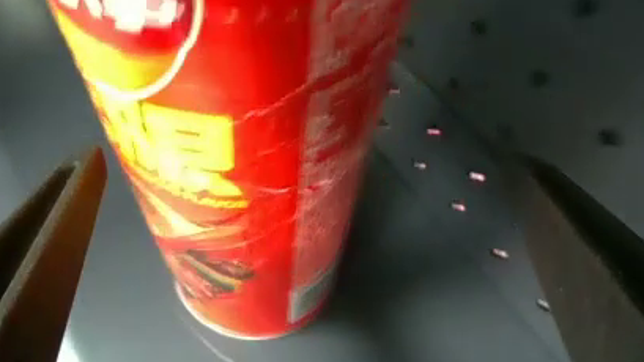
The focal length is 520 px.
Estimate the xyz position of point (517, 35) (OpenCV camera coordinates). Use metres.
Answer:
(0.055, -0.042, 0.153)

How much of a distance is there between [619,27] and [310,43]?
0.090m

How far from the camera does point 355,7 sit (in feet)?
0.248

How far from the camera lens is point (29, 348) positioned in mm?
76

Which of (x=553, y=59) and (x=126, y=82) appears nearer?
(x=126, y=82)

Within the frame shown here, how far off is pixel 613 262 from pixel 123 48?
0.281 feet

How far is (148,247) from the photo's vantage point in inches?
8.91

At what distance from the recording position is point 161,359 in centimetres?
20.3

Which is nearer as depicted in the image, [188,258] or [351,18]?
[351,18]

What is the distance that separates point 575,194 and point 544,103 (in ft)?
0.195

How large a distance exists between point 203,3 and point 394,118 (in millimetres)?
166

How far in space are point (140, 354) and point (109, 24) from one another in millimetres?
167

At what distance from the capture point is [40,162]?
24.1 cm

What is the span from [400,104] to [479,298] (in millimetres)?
85

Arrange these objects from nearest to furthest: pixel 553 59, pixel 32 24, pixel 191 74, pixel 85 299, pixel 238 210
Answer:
pixel 191 74, pixel 238 210, pixel 553 59, pixel 85 299, pixel 32 24

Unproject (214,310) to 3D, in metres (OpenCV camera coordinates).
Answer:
(-0.037, 0.044, 0.174)

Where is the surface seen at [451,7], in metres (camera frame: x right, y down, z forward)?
(0.041, -0.056, 0.170)

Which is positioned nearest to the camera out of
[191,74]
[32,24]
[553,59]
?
[191,74]

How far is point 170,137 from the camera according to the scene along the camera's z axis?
0.090 meters

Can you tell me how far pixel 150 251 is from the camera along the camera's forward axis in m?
0.225

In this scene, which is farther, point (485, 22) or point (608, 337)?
point (485, 22)

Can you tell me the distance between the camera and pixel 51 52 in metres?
0.279

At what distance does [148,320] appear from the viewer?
0.210 m
